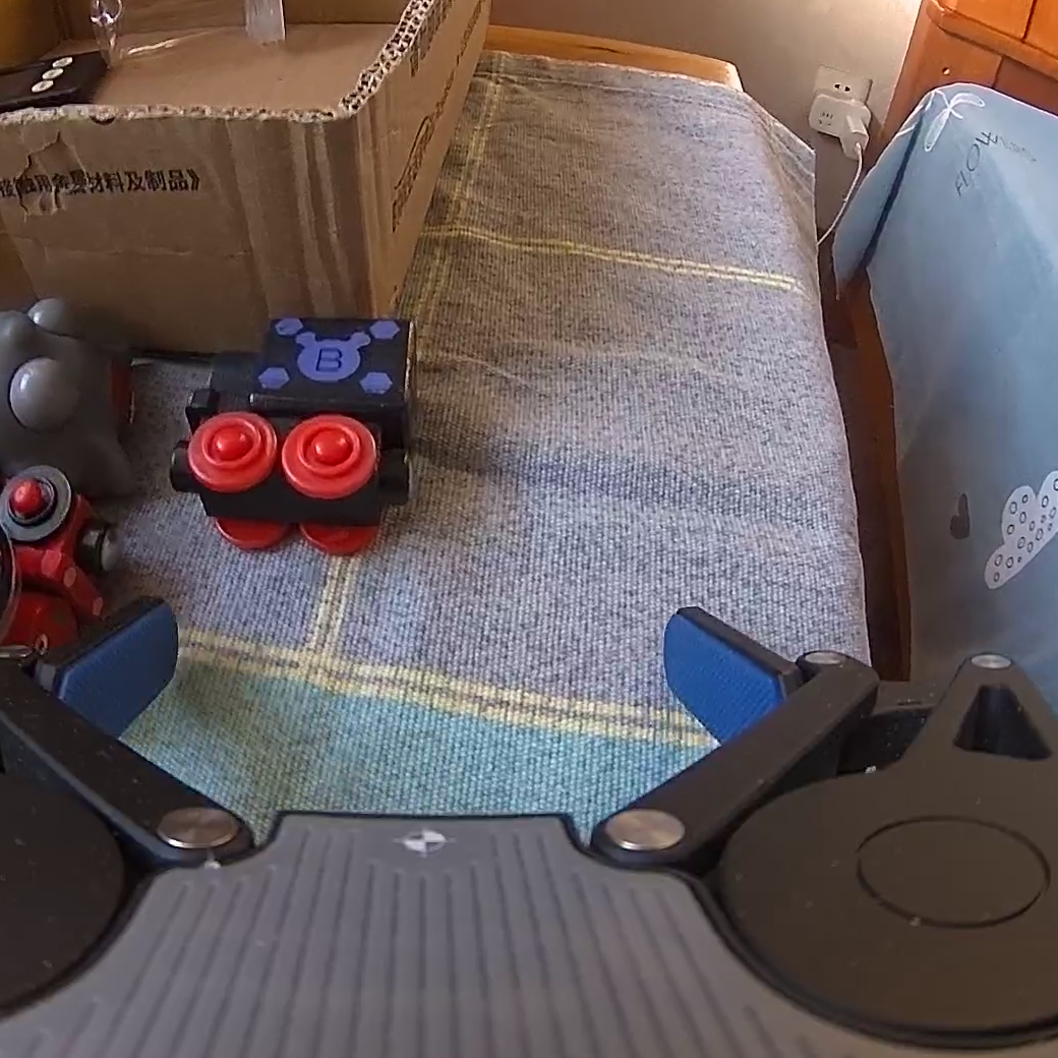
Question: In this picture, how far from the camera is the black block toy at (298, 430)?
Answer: Estimated at 15.7 centimetres.

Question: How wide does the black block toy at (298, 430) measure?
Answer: Roughly 4.7 centimetres.

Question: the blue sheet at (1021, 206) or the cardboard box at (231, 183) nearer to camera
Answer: Should be the cardboard box.

